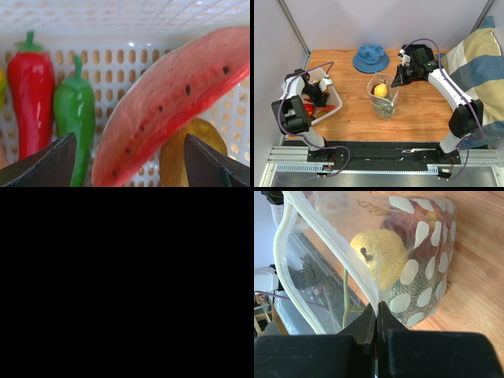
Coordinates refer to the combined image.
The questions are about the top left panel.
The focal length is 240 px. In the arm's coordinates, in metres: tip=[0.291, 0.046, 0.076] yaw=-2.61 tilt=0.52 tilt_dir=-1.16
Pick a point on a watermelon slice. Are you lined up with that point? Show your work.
Watermelon slice: at (170, 103)
Going straight down, the gripper lands at: (129, 133)
Offset right in the image: about 0.025 m
Offset up in the image: about 0.023 m
Image right, in the arm's axes = (cos(yaw), sin(yaw)) = (cos(-2.61), sin(-2.61)) = (-0.862, -0.507)
Image up, in the arm's axes = (-sin(yaw), cos(yaw)) = (0.507, -0.862)
Move = offset right * image right + offset up * image up = 0.025 * (-0.862, -0.507) + 0.023 * (0.507, -0.862) = (-0.010, -0.033) m
Target = tip + move = (0.291, 0.046) + (-0.010, -0.033) = (0.281, 0.013) m
Distance to move = sqrt((-0.010)^2 + (-0.033)^2) = 0.034 m
Lined up (within 0.02 m)? 0.034 >= 0.02, so no
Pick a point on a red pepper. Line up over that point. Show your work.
Red pepper: at (29, 97)
Going straight down, the gripper lands at: (129, 133)
Offset right in the image: about -0.070 m
Offset up in the image: about 0.018 m
Image right, in the arm's axes = (cos(yaw), sin(yaw)) = (cos(-2.61), sin(-2.61)) = (-0.862, -0.507)
Image up, in the arm's axes = (-sin(yaw), cos(yaw)) = (0.507, -0.862)
Move = offset right * image right + offset up * image up = -0.070 * (-0.862, -0.507) + 0.018 * (0.507, -0.862) = (0.069, 0.020) m
Target = tip + move = (0.291, 0.046) + (0.069, 0.020) = (0.360, 0.066) m
Distance to move = sqrt(0.069^2 + 0.020^2) = 0.072 m
Lined up before the move (within 0.02 m)? 0.072 >= 0.02, so no
